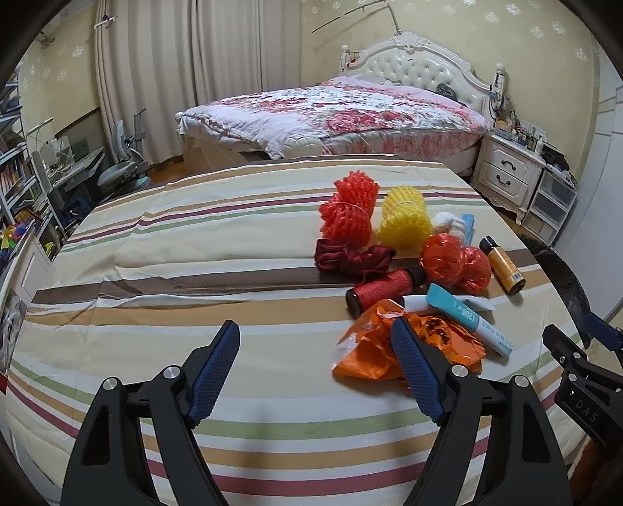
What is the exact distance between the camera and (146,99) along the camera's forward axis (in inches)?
62.20

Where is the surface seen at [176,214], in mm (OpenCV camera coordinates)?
(-197, -67, 296)

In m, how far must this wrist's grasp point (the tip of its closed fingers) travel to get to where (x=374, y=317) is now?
0.04

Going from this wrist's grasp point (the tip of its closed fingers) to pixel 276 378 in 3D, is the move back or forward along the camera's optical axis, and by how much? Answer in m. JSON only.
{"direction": "forward", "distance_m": 0.019}

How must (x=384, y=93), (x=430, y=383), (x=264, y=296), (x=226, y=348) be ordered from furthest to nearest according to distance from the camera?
(x=384, y=93) → (x=264, y=296) → (x=226, y=348) → (x=430, y=383)

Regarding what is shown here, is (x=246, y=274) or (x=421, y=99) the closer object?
(x=246, y=274)

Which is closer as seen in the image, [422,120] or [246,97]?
[422,120]

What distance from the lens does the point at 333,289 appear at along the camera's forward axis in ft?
0.67

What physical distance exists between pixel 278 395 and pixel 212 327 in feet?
0.26

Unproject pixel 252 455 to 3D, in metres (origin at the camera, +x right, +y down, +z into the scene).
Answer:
(-0.039, 0.122, 0.110)

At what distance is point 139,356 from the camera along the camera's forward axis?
0.15 meters

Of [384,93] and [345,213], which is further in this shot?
[384,93]

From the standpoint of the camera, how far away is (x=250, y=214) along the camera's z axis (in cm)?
28.3

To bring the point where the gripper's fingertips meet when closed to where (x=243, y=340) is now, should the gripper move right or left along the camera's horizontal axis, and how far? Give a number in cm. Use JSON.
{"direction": "left", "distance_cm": 5.4}

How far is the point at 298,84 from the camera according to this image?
2611mm

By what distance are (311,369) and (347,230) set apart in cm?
12.1

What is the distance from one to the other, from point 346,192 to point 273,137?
44.6cm

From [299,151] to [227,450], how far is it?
0.53 metres

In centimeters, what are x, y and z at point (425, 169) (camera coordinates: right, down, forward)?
(19.9, -16.6, 37.6)

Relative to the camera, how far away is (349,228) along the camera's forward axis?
211 mm

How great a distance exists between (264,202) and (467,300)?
0.26 metres

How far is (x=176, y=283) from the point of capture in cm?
20.8

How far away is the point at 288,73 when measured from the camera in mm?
2413

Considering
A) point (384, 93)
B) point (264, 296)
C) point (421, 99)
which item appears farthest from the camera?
point (384, 93)

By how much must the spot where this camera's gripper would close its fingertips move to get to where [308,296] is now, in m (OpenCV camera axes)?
(-0.005, -0.006, 0.068)

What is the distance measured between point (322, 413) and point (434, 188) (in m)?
0.34

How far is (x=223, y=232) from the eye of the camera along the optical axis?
26.2cm
